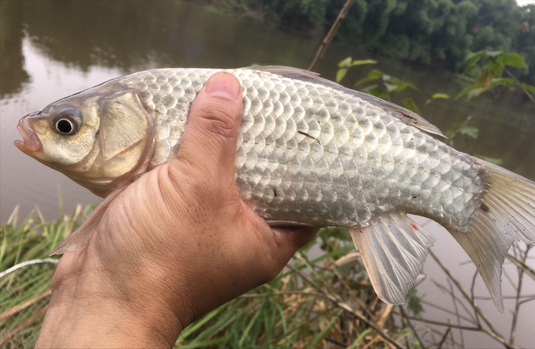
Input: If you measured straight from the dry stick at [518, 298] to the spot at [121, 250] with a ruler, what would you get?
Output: 0.308 m
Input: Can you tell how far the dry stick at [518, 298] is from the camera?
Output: 0.298 m
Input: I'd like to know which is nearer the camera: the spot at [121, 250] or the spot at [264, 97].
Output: the spot at [121, 250]
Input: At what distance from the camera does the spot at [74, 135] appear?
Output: 0.163 m
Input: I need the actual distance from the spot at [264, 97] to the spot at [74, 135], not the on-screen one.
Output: 0.086 m
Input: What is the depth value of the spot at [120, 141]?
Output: 0.164 m
